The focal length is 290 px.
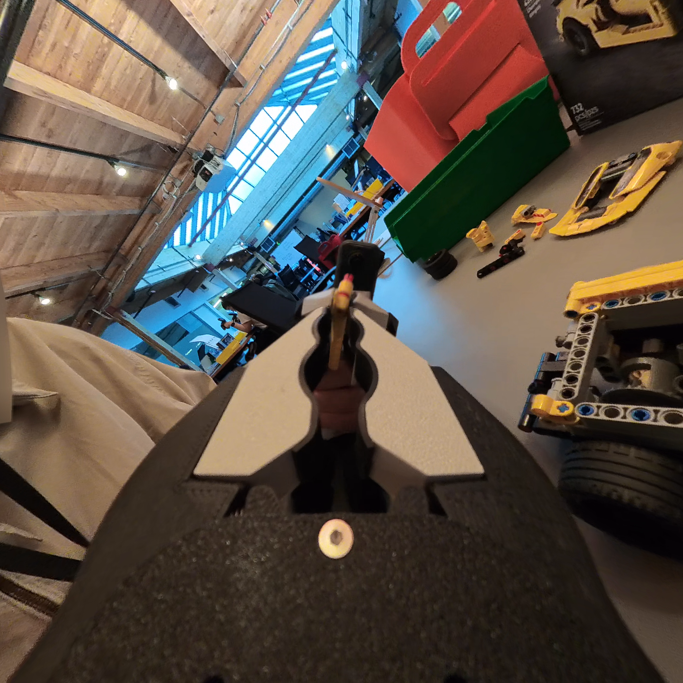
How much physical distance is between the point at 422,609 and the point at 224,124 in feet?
19.50

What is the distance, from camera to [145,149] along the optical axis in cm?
401.0

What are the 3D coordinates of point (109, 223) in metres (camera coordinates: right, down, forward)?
(-3.594, -1.826, 4.437)

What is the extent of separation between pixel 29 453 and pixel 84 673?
1.074 feet

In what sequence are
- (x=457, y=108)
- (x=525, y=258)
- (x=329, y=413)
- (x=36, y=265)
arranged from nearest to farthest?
(x=329, y=413) < (x=525, y=258) < (x=457, y=108) < (x=36, y=265)

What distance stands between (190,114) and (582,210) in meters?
5.61

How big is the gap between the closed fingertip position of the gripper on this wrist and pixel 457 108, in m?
0.68

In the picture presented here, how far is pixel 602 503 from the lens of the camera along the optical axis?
0.374 ft

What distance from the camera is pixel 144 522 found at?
0.182 ft

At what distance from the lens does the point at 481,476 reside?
6.3cm

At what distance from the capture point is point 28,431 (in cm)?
26.2

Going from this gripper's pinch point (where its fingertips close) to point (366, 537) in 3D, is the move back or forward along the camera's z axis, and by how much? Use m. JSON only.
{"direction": "back", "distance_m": 0.102}

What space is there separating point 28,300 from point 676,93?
20.219 ft

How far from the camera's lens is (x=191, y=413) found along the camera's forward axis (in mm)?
78

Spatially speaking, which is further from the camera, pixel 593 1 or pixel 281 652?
pixel 593 1

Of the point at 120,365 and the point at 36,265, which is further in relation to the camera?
the point at 36,265

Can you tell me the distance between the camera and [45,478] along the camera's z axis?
9.72 inches

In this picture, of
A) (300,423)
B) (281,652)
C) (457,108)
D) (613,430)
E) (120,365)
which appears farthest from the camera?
(457,108)

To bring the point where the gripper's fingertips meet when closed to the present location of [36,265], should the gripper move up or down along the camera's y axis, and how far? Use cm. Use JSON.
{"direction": "up", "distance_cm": 100.4}

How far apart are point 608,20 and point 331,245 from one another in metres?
2.98

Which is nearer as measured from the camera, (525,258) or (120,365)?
(525,258)

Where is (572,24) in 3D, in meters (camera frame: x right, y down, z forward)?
(0.271, -0.373, 0.337)

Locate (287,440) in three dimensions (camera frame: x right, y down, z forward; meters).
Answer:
(-0.013, 0.024, 0.071)

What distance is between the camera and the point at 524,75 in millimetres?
572

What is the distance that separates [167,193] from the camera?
4692 millimetres

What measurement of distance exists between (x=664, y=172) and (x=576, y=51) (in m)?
0.24

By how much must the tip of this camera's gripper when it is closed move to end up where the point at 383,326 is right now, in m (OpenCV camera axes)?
(0.031, 0.004, 0.054)
